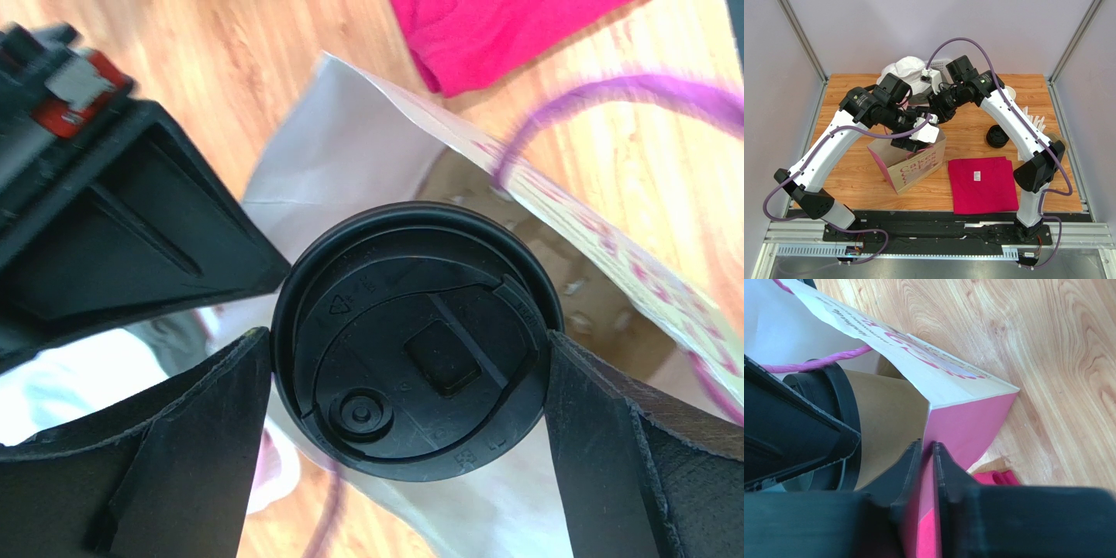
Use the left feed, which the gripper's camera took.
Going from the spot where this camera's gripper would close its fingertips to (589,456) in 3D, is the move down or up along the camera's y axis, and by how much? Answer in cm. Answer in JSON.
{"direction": "down", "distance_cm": 1.9}

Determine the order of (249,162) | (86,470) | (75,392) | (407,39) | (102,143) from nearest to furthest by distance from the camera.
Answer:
(86,470)
(102,143)
(407,39)
(75,392)
(249,162)

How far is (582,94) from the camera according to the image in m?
0.358

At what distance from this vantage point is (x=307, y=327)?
5.29 inches

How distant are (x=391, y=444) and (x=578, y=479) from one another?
53 mm

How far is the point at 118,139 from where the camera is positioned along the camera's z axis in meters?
0.120

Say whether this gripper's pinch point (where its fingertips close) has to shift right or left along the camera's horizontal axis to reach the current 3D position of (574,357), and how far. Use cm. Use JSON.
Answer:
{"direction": "right", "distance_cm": 3.8}

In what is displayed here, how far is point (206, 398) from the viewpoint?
10.3 centimetres

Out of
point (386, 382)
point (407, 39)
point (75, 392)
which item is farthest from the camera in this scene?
point (75, 392)

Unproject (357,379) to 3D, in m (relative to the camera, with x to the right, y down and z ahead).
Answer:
(-0.003, 0.028, 0.138)

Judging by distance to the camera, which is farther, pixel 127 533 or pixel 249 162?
pixel 249 162

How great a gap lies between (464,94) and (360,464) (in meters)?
0.329

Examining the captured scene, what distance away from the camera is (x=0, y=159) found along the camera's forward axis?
0.335 ft

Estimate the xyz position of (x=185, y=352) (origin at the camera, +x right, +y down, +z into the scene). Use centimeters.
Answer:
(-14.9, 5.9, 41.7)

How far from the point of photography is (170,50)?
503 millimetres

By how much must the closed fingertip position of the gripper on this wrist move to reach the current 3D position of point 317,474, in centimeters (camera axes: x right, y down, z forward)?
(-7.1, 19.7, 41.2)

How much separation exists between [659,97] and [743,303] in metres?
0.162

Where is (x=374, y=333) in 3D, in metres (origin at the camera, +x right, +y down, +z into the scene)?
(0.001, 0.015, 0.134)

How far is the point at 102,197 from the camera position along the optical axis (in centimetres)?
13.2

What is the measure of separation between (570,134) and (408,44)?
141 mm

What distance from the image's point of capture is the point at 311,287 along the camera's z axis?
0.139 metres

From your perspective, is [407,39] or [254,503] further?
[254,503]

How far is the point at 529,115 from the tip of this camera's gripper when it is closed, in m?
0.293

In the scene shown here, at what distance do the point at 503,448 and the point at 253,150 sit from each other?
418 millimetres

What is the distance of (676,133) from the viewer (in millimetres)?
338

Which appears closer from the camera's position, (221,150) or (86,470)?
(86,470)
